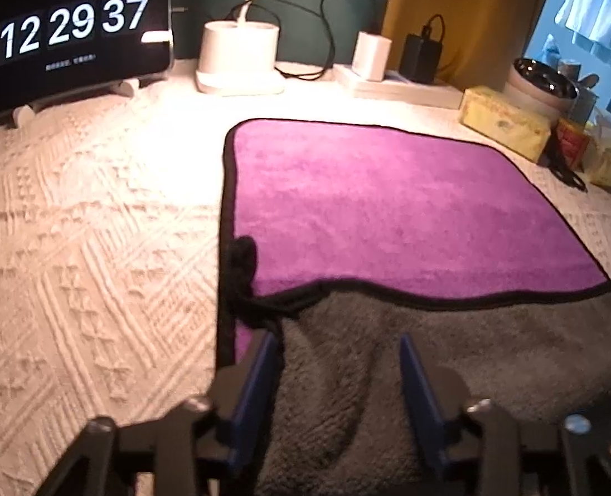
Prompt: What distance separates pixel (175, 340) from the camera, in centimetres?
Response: approximately 13.4 cm

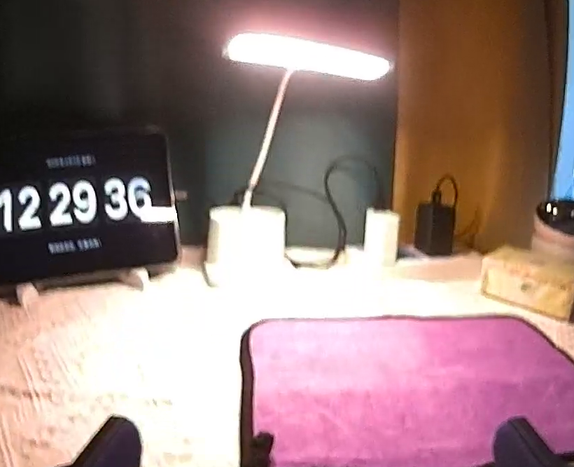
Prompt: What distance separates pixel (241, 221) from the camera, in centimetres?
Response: approximately 49.4 cm

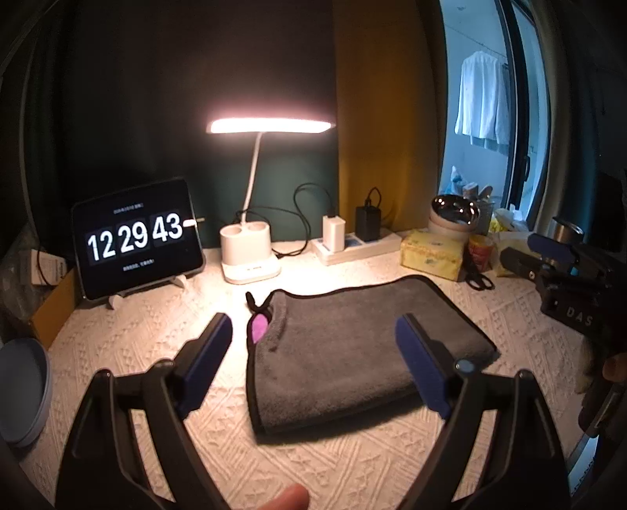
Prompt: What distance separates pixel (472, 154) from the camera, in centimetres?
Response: approximately 184.6 cm

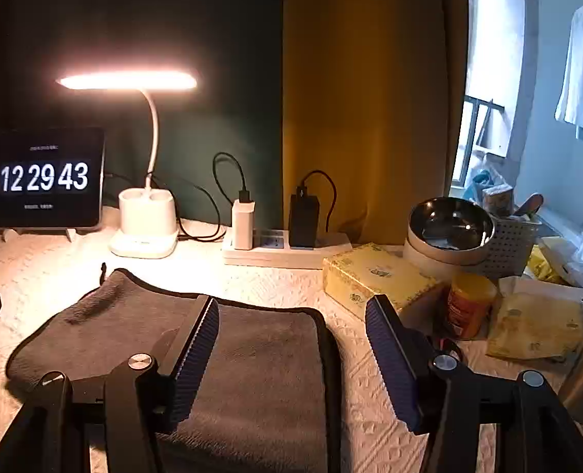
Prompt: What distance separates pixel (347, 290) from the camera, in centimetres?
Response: approximately 35.6 cm

